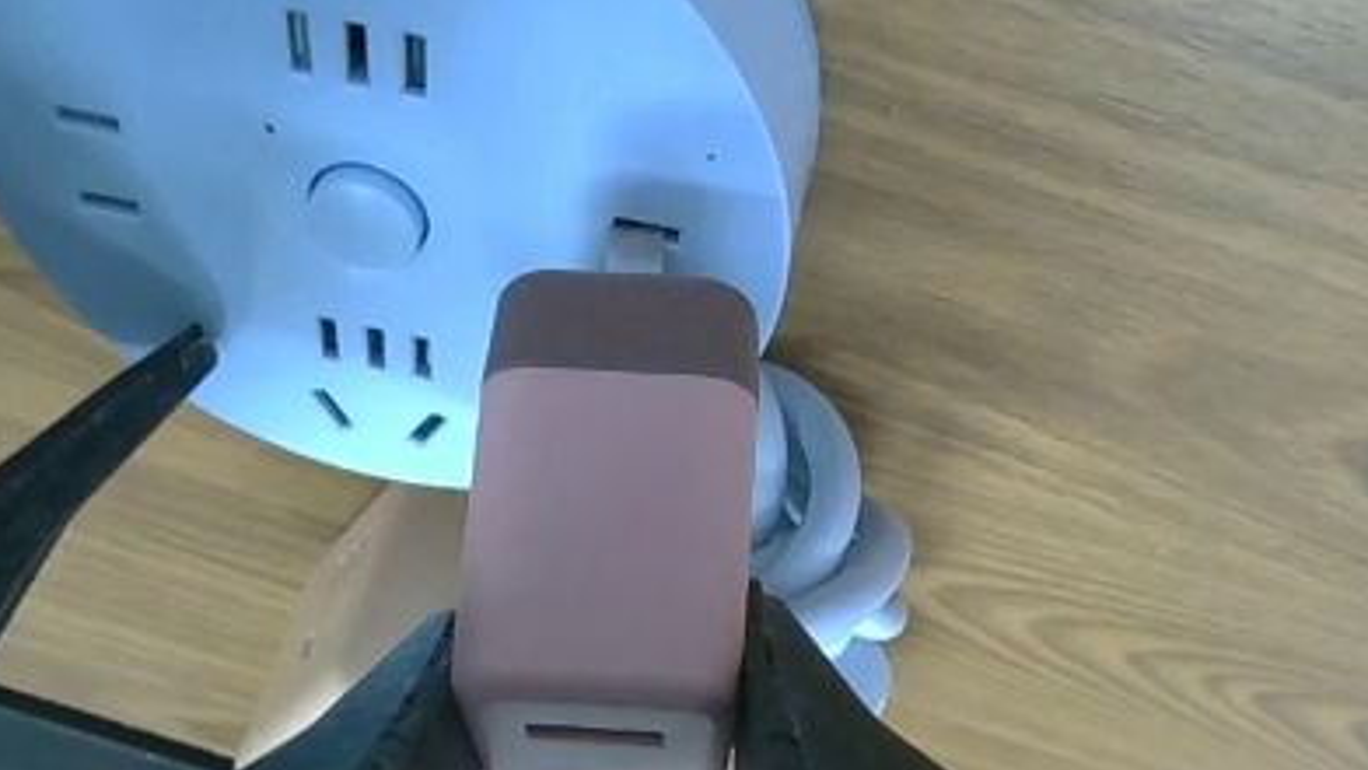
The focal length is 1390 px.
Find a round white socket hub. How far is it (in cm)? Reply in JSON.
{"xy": [365, 1], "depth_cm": 14.0}
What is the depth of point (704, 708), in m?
0.123
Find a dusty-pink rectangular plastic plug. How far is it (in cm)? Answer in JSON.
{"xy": [607, 526], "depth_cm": 12.6}
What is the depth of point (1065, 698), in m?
0.275
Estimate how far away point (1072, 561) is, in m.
0.241
